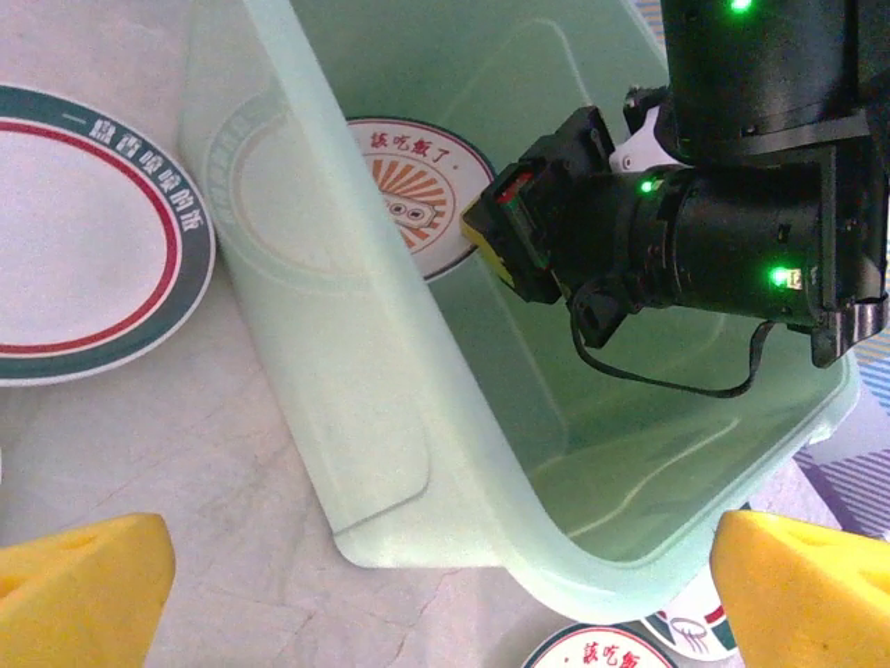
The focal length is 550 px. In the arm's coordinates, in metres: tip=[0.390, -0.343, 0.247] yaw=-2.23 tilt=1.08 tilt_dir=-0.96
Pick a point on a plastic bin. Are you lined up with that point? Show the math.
Plastic bin: pixel (459, 439)
Going straight down, the gripper lands at: (210, 622)
Gap right in the image: about 0.023 m
Gap up in the image: about 0.033 m
Image right, in the arm's axes = (cos(yaw), sin(yaw)) = (cos(-2.23), sin(-2.23)) = (-0.612, -0.790)
Image up, in the arm's axes = (-sin(yaw), cos(yaw)) = (0.790, -0.612)
Move = gap right * image right + gap up * image up = 0.023 * (-0.612, -0.790) + 0.033 * (0.790, -0.612) = (0.012, -0.038) m
Target = tip + move = (0.390, -0.343) + (0.012, -0.038) = (0.402, -0.381) m
Length of the move = sqrt(0.012^2 + (-0.038)^2) = 0.040 m
Lined up (within 0.02 m)? 0.040 >= 0.02, so no
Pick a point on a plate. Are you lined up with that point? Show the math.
Plate: pixel (109, 247)
Going straight down, the gripper lands at: (210, 622)
Gap right in the image: about -0.095 m
Gap up in the image: about 0.186 m
Image right, in the arm's axes = (cos(yaw), sin(yaw)) = (cos(-2.23), sin(-2.23)) = (-0.612, -0.790)
Image up, in the arm's axes = (-sin(yaw), cos(yaw)) = (0.790, -0.612)
Move = gap right * image right + gap up * image up = -0.095 * (-0.612, -0.790) + 0.186 * (0.790, -0.612) = (0.205, -0.039) m
Target = tip + move = (0.390, -0.343) + (0.205, -0.039) = (0.595, -0.382) m
Length of the move = sqrt(0.205^2 + (-0.039)^2) = 0.209 m
Lined up (within 0.02 m)? 0.209 >= 0.02, so no
